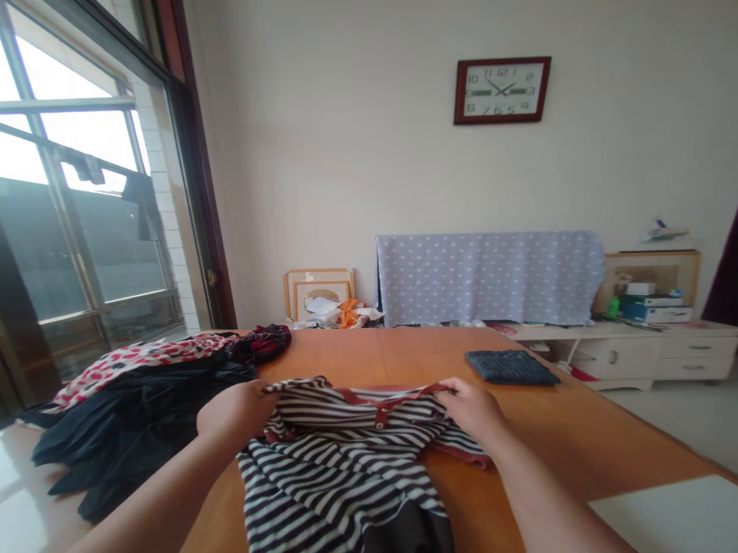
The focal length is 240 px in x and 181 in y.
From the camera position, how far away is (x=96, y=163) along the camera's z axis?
164.4 cm

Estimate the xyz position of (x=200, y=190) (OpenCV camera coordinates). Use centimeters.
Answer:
(-92.5, -62.4, 130.4)

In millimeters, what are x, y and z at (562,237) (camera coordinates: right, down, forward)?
(1131, -300, 1548)

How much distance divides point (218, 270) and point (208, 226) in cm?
35.2

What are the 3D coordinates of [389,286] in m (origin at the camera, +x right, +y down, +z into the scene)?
(0.116, 0.083, 1.482)

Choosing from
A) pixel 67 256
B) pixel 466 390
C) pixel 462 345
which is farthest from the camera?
pixel 67 256

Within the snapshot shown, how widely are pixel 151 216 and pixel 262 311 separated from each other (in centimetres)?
169.9

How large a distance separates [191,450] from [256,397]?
97 millimetres

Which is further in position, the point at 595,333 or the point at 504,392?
the point at 595,333

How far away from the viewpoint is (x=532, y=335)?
152.0 centimetres

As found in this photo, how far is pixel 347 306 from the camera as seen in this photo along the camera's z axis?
153.3 centimetres

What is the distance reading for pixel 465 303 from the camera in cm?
160.1

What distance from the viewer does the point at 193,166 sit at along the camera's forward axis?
1.26 metres

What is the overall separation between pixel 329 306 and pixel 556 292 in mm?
1474

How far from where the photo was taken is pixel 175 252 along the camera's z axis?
1444mm

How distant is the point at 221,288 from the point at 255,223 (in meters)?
0.60

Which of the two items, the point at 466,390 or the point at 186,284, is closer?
the point at 466,390

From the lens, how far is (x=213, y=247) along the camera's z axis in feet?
4.60

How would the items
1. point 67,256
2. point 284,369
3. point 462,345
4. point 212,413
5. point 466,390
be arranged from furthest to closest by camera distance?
point 67,256, point 462,345, point 284,369, point 466,390, point 212,413

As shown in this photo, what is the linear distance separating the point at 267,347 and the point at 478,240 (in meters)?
1.36

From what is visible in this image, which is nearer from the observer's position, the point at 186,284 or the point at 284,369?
the point at 284,369

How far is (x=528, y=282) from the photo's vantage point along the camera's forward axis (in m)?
1.59

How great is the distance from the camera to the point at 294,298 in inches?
69.14
